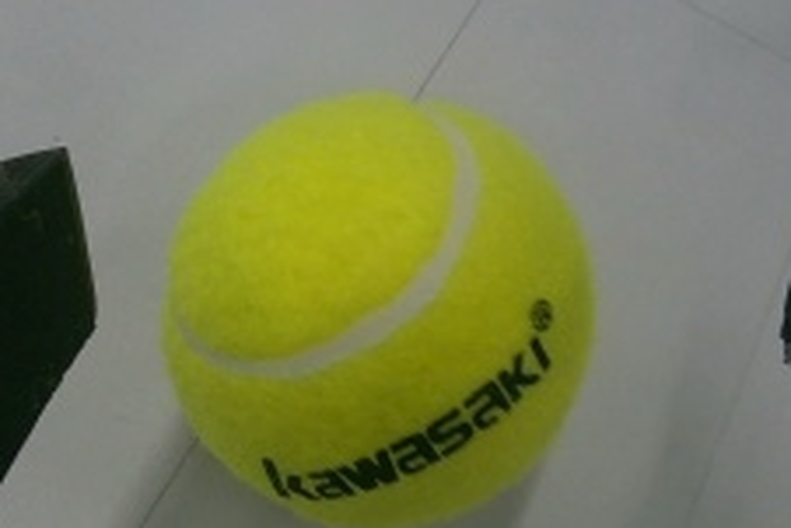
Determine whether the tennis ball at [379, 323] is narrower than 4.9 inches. yes
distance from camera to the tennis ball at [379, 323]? 3.5 inches
